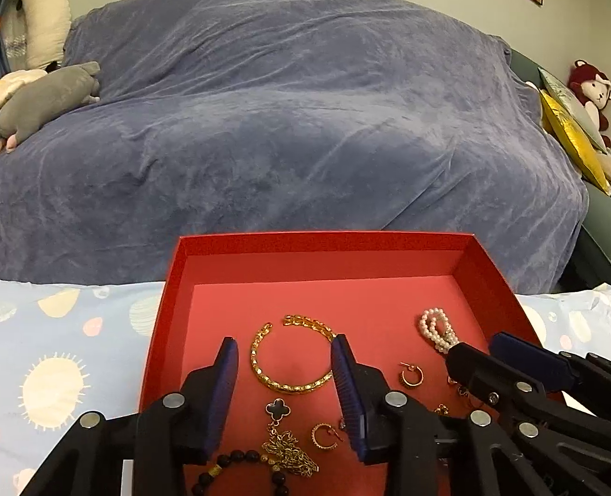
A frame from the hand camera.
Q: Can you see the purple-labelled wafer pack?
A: Nope
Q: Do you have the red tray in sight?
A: Yep
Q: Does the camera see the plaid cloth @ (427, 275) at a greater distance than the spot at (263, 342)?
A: Plaid cloth not found
